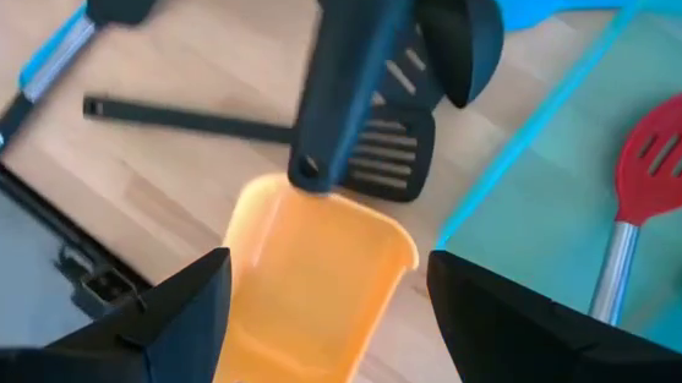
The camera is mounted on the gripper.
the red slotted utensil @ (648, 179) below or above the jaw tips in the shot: above
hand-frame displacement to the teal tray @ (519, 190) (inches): right 7.1 / down 2.2 / forward 8.9
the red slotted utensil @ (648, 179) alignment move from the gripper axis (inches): right 10.5 / down 1.5
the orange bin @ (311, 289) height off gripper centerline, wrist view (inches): down 6.5
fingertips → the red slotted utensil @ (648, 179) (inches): 13.2
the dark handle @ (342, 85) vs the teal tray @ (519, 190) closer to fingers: dark handle
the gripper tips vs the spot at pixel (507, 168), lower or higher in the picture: lower
